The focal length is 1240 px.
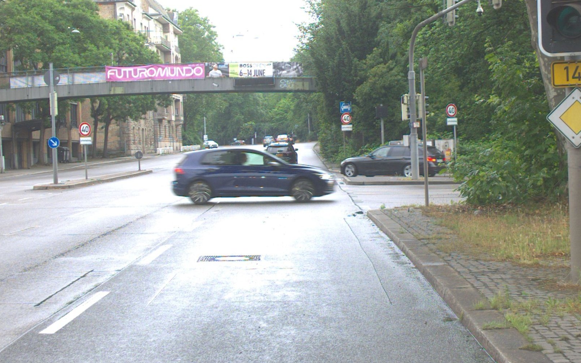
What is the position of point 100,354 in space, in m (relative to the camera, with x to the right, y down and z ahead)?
(-1.37, 1.24, 9.00)

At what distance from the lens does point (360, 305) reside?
11654 mm

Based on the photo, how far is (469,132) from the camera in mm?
61763

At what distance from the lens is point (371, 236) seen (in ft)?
64.3

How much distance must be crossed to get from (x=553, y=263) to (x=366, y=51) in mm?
52108

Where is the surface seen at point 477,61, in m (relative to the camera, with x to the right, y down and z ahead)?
(10.52, -6.68, 69.90)

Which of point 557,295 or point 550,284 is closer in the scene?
point 557,295

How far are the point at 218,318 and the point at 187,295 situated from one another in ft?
6.22

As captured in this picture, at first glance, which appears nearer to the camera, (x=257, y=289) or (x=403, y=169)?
(x=257, y=289)

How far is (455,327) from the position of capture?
33.7 feet

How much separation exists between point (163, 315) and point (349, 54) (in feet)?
177

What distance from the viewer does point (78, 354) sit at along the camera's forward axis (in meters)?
9.01

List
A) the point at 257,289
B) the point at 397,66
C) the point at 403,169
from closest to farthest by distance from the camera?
the point at 257,289, the point at 403,169, the point at 397,66

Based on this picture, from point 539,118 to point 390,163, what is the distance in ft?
89.8

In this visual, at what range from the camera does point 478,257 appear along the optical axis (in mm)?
14479

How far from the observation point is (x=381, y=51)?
216 feet

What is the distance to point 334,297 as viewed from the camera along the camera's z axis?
12231 millimetres

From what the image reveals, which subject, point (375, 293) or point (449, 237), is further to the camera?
point (449, 237)

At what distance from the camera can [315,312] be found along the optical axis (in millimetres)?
11355

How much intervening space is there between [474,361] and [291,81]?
6817 cm

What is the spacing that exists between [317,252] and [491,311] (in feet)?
24.1

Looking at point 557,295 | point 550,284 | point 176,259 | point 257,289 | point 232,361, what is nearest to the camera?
point 232,361

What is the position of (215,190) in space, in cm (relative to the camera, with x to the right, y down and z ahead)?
(-192, 23, 3174)
